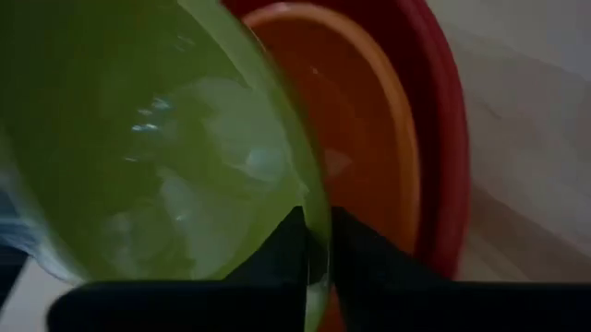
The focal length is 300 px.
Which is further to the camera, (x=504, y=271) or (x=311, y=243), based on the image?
(x=504, y=271)

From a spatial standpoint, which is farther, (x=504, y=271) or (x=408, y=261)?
(x=504, y=271)

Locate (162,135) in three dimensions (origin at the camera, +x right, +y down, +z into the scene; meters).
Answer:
(-0.064, -0.016, 0.140)

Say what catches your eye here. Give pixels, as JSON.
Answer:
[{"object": "orange bowl", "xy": [369, 130]}]

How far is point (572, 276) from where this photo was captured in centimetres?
13.7

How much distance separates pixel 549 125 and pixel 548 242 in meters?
0.059

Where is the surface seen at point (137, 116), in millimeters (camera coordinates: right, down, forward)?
(-75, -24, 139)

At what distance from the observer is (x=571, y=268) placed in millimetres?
137

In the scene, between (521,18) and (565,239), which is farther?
(521,18)

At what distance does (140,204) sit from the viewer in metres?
0.145

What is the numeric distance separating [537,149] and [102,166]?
0.220m

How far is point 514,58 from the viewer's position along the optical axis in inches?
6.62

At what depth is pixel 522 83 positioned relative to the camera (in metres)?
0.163

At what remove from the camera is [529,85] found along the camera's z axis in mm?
161

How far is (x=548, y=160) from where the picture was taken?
150 millimetres

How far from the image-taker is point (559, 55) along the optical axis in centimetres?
15.5

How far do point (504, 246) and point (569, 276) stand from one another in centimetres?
2.6

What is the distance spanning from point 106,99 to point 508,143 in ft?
0.674
